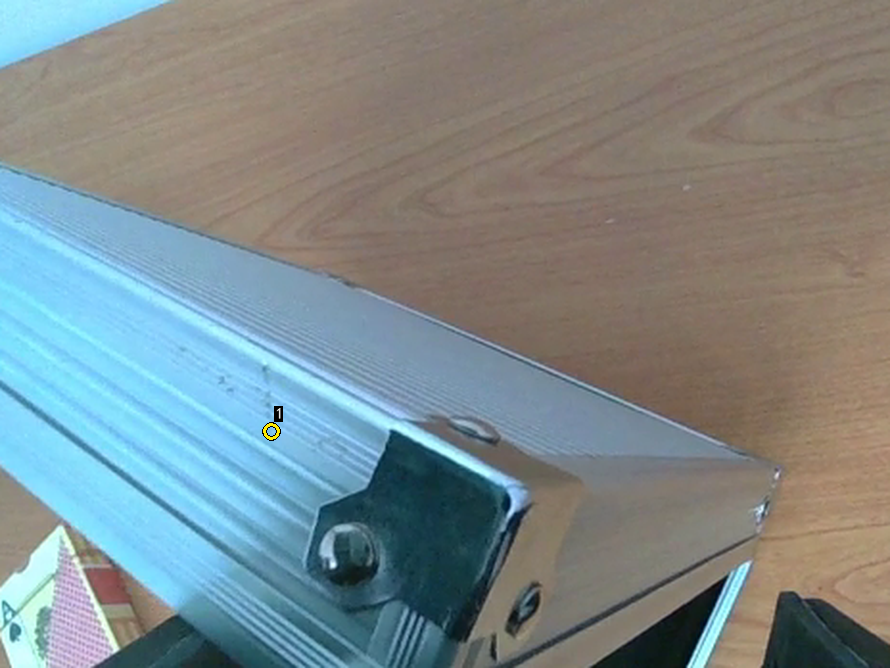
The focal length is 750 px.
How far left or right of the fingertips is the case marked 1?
left by 1 in
